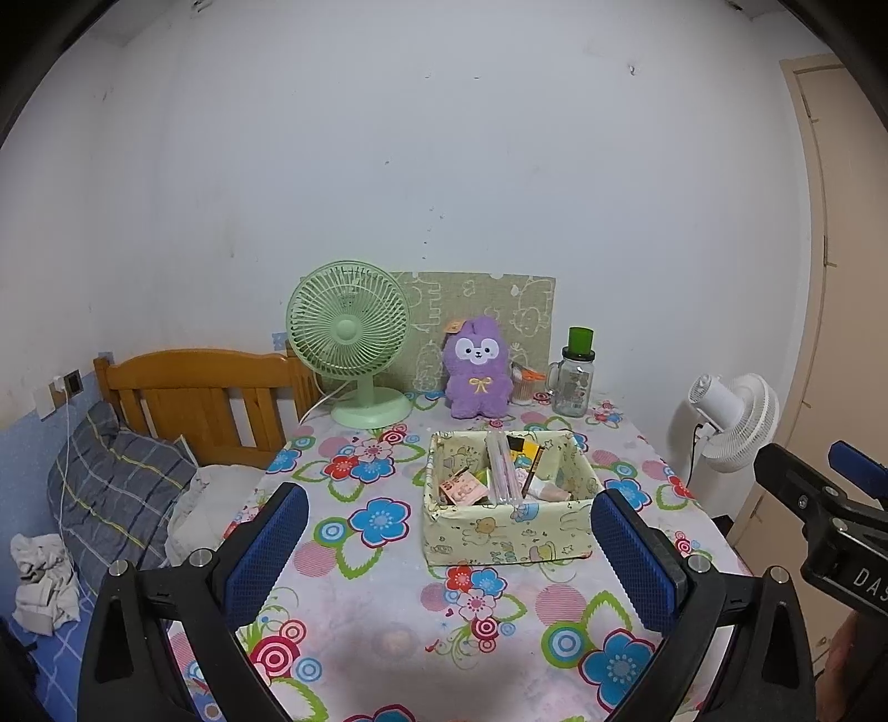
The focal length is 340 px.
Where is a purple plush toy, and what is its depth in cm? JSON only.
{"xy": [476, 354], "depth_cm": 69.8}
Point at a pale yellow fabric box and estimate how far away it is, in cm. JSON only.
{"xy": [534, 530], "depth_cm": 32.7}
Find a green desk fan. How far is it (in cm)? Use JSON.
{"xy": [347, 311], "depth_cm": 53.2}
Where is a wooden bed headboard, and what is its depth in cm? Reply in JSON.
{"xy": [183, 387], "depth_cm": 78.0}
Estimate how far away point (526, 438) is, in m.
0.455
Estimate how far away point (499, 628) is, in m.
0.279
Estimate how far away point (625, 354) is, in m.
0.799
